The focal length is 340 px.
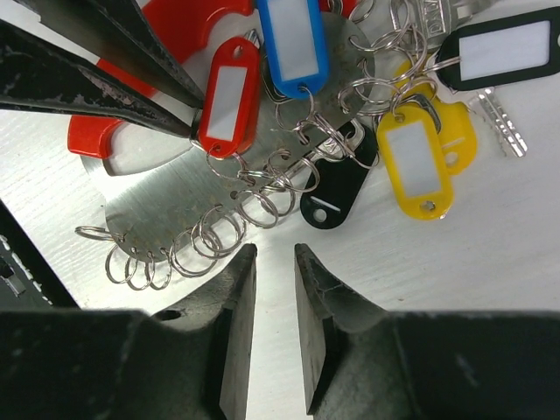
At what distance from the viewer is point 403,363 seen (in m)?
0.03

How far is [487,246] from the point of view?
14.3 cm

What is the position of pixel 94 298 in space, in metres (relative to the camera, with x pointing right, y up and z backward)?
(-0.107, -0.051, -0.196)

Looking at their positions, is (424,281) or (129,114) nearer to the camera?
(129,114)

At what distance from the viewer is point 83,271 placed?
0.19 meters

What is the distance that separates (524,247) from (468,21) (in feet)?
0.30

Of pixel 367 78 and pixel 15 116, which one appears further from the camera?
pixel 15 116

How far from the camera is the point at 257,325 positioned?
17.9cm

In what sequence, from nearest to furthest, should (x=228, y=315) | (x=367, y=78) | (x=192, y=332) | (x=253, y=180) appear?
(x=192, y=332)
(x=228, y=315)
(x=367, y=78)
(x=253, y=180)

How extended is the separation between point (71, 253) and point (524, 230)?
0.730ft

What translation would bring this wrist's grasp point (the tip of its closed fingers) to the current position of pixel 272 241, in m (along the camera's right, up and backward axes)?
(-0.002, 0.002, -0.012)

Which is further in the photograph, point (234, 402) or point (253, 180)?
point (253, 180)

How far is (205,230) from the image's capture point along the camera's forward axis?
0.543ft

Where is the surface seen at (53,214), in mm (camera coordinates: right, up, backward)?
(-122, -2, -182)

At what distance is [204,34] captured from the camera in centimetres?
13.5

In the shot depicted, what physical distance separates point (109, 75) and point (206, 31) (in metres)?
0.05

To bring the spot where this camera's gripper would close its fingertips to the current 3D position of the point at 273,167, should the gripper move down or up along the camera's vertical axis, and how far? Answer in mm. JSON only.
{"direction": "up", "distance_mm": 36}

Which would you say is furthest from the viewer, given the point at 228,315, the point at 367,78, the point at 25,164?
the point at 25,164

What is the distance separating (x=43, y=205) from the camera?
0.18 meters

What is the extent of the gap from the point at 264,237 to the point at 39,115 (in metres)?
0.12

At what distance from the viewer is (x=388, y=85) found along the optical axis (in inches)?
5.07

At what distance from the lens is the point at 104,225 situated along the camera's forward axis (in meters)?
0.18

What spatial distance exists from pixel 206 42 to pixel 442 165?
106 mm

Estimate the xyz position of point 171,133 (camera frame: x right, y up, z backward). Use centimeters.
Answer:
(-4.1, 3.0, -13.1)

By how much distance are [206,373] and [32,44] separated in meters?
0.08

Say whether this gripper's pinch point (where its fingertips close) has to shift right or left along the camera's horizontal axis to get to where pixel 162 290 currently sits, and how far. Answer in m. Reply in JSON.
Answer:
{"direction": "left", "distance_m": 0.062}

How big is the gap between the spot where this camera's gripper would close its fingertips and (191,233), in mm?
46
